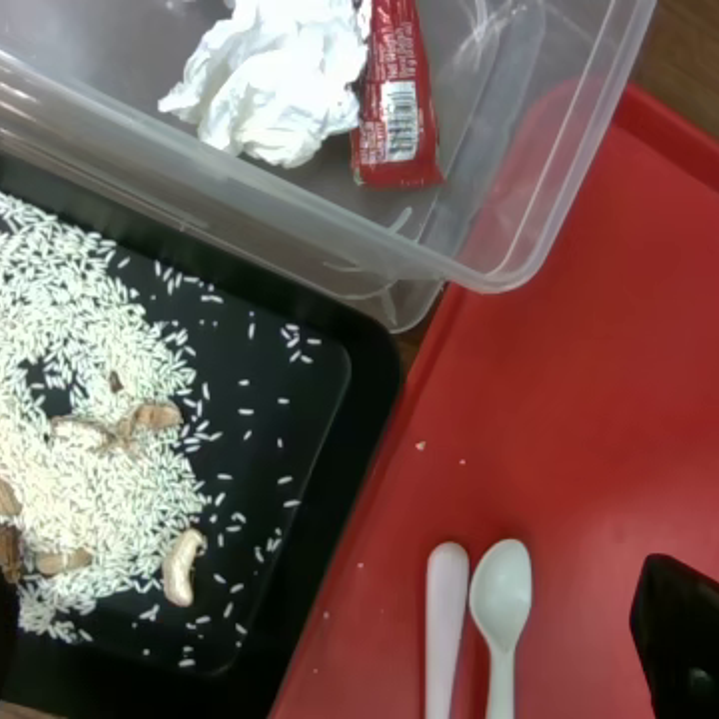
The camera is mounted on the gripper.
The gripper-frame move from the fingertips to the red-and-white wrapper is 3.1 cm right, 3.8 cm up and 22.4 cm forward.
In the left-right direction, the white tissue is displaced from the claw by 2.4 cm left.
To be level with the white tissue, the gripper must still advance 21.0 cm.
Seen from the hand camera, aiming at the white tissue calls for a shift up.
